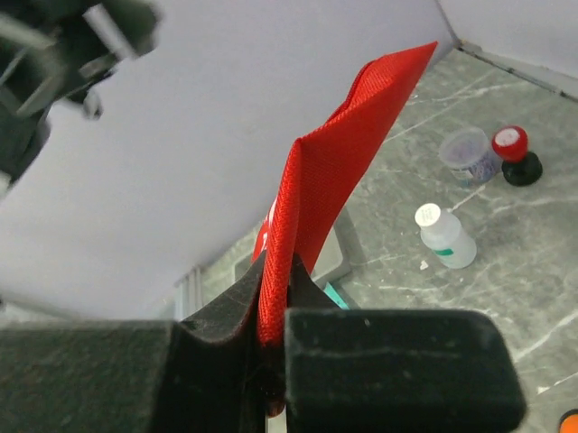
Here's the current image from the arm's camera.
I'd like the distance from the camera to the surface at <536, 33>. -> Somewhere near 46.6 centimetres.
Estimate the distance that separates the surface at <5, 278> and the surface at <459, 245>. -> Just about 87.6 centimetres.
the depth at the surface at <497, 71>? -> Looks like 54.4 centimetres.
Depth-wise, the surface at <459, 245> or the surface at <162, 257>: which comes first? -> Going with the surface at <459, 245>.
